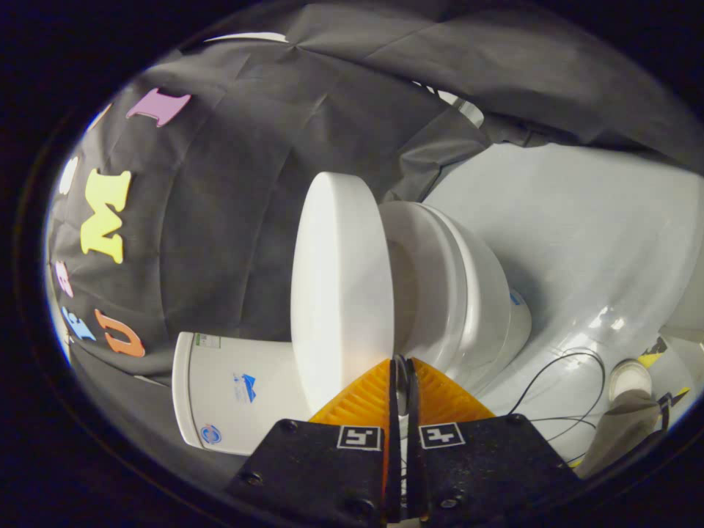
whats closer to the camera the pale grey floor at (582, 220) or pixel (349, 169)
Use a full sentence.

Between the pale grey floor at (582, 220) and pixel (349, 169), the one more in the foreground is the pale grey floor at (582, 220).

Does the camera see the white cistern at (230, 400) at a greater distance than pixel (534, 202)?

No.

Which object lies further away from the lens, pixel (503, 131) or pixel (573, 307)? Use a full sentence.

Of pixel (503, 131) and pixel (573, 307), the one sitting further away is pixel (503, 131).

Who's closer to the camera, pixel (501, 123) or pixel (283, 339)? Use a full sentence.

Of pixel (501, 123) and pixel (283, 339), the camera is closer to pixel (501, 123).

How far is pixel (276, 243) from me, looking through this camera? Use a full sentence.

Seen from the camera, pixel (276, 243) lies at a depth of 0.941 m.

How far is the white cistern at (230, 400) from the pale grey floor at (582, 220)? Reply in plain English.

Straight-line distance, the white cistern at (230, 400) to the pale grey floor at (582, 220): 0.937 m.

